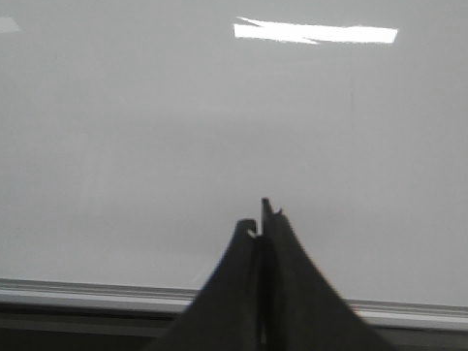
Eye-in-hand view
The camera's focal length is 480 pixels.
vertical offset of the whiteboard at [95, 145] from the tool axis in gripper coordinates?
The gripper should go 2.8 in down.
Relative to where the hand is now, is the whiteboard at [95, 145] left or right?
Left, as far as I can tell.
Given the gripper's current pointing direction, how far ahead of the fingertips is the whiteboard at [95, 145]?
9.1 in from the fingertips.
